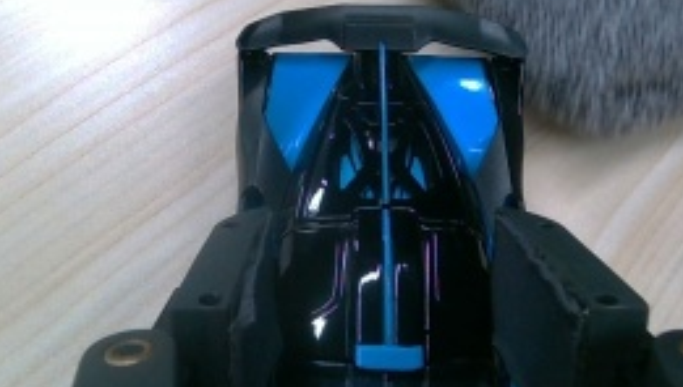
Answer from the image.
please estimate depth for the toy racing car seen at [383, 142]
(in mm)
108
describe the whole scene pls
A glossy black and blue toy car with a rear wing sits between the two black gripper fingers. Something grey and fuzzy is partly in view at the top right. The background is a pale wood-grain surface.
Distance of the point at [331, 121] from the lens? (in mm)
114
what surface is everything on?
It's a light surface with a wood-grain pattern.
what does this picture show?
A wrist or gripper camera view of a shiny black and blue toy car between two black gripper fingers, with a grey furry item at the edge.
